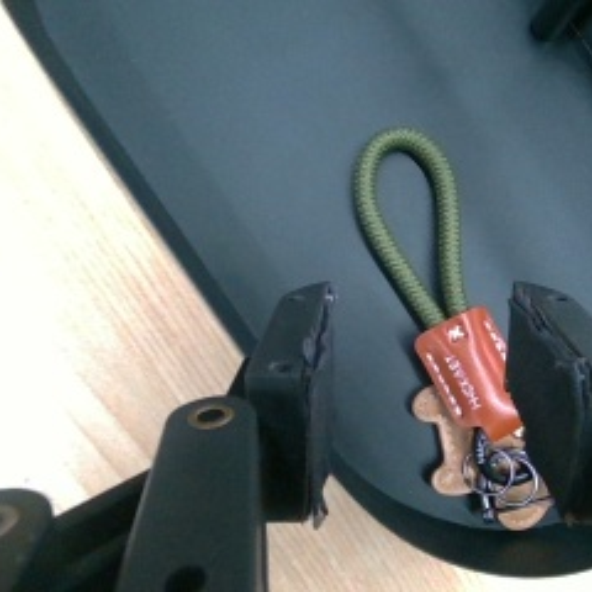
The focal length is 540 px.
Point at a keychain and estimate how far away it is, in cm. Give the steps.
Position in the image: (467, 403)
Edge pixels: (385, 131), (501, 524)
Apparent size = sqrt((501 - 385)^2 + (524 - 131)^2) = 410 px
Actual size ≈ 13.4 cm
Depth = focal length * actual size / apparent size = 540 * 13.4 / 410 = 17.6 cm
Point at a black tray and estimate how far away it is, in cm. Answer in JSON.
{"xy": [233, 94], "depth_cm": 17.6}
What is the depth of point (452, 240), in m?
0.18
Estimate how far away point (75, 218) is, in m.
0.17
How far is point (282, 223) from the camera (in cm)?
17.6
